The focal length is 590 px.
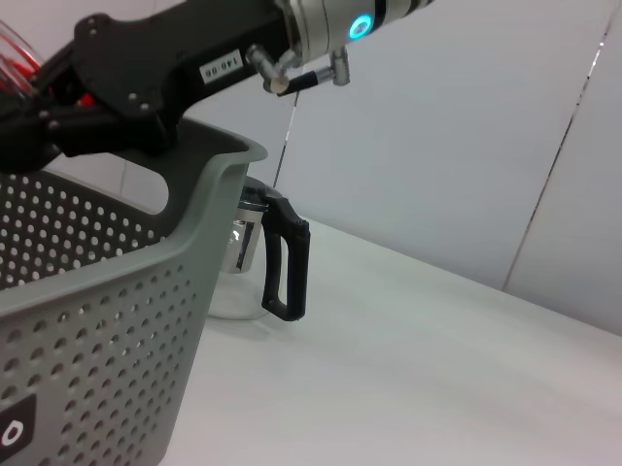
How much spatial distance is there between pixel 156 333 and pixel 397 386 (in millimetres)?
299

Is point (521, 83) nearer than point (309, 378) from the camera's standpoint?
No

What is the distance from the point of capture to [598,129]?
80.0cm

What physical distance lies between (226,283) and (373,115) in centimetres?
42.5

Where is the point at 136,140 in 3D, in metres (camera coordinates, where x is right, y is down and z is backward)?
(-0.089, -0.051, -0.314)

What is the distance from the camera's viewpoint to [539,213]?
0.851 m

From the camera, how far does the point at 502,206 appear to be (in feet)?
2.833

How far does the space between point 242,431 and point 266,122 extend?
577 mm

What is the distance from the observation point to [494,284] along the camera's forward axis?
896 millimetres

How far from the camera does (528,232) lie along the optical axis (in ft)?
2.827

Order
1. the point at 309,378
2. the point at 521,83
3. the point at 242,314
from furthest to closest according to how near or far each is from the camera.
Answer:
the point at 521,83 → the point at 242,314 → the point at 309,378

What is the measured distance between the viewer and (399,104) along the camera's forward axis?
867 millimetres

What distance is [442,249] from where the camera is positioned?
908mm

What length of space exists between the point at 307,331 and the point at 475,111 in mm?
450

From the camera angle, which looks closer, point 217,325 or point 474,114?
point 217,325

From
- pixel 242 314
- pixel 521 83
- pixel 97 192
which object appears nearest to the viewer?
pixel 97 192

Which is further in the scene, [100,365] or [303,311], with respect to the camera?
[303,311]

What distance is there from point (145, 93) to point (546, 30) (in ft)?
2.168

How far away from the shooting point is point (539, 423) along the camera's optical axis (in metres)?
0.524

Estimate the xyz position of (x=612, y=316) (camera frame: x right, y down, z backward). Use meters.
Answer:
(0.440, 0.113, -0.855)

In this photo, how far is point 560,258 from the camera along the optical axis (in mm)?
860

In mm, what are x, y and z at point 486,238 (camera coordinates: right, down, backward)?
(270, 2, -884)

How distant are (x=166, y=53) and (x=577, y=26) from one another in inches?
25.87
